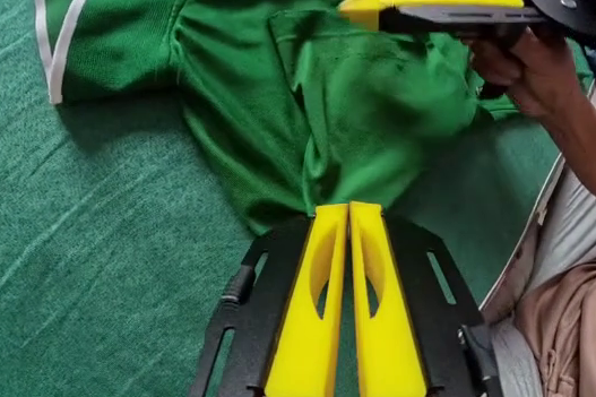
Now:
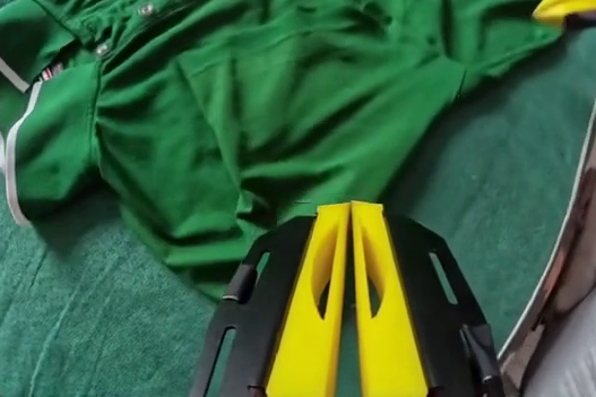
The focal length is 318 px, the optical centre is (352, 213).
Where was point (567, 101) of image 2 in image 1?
[534, 157]
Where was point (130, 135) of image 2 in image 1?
[213, 55]
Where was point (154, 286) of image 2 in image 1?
[190, 209]
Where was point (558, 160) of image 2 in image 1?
[519, 200]
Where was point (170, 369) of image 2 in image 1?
[183, 299]
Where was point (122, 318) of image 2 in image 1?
[141, 235]
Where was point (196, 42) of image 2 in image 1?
out of view
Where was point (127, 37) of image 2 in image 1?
out of view
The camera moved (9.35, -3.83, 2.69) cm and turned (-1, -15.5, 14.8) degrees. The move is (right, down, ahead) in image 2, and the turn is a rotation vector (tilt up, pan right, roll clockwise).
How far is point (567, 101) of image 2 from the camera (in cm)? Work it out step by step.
Match in image 1: (534, 157)
Lens distortion: too large to triangulate
Estimated depth ≈ 33.6 cm
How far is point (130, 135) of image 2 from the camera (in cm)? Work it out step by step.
Match in image 1: (213, 55)
Lens distortion: too large to triangulate
Estimated depth ≈ 20.2 cm
